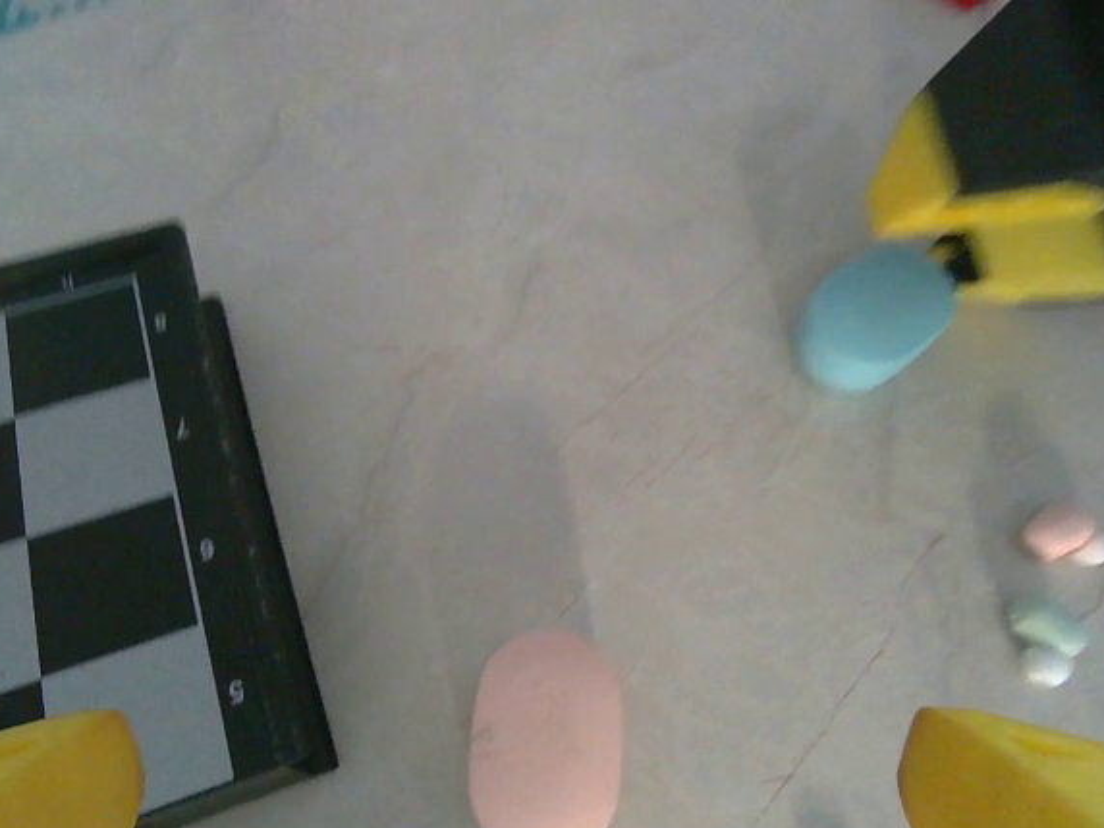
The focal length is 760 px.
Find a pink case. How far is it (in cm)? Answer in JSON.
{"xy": [545, 744], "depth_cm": 20.0}
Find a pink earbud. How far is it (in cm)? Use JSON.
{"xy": [1062, 533], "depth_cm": 24.3}
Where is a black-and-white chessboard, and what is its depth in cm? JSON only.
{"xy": [43, 522], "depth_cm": 20.7}
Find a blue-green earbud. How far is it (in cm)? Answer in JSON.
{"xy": [1047, 630], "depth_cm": 23.1}
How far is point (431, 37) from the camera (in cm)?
35.9
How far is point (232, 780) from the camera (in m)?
0.181
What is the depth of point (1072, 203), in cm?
20.3
